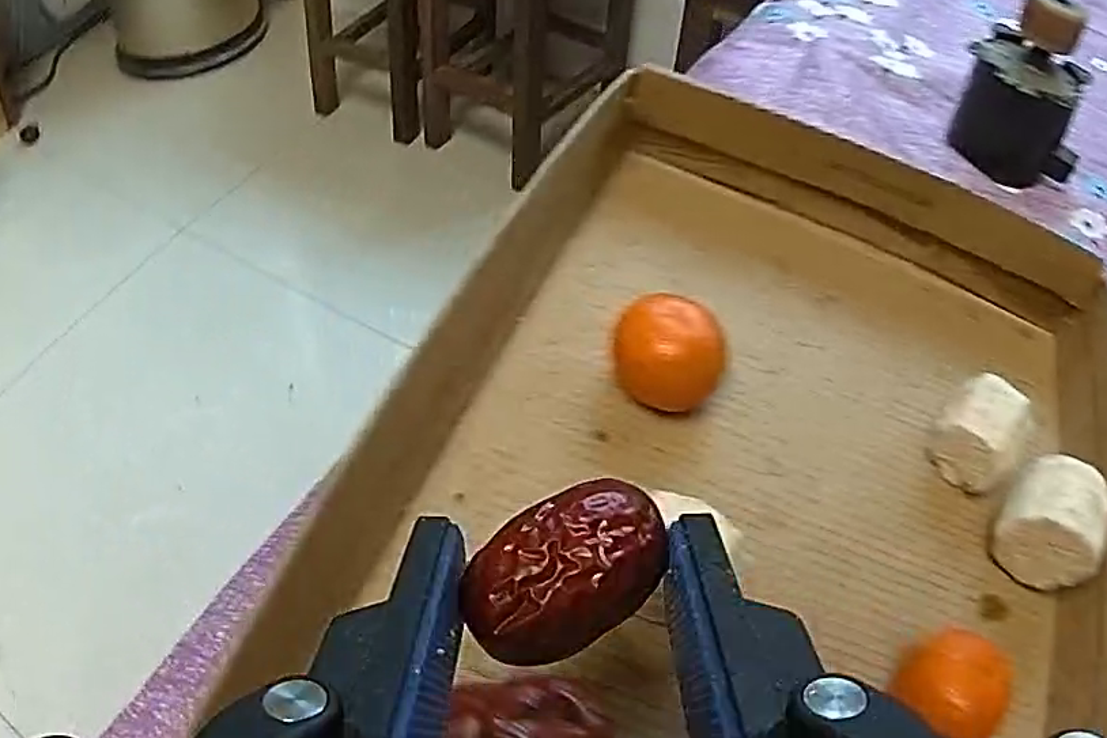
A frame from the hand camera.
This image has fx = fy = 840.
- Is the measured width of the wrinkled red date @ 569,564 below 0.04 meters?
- yes
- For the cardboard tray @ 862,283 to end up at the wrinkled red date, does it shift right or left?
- left
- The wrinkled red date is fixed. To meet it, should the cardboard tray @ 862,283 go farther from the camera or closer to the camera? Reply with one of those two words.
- closer
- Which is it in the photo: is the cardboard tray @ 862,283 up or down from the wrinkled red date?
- up
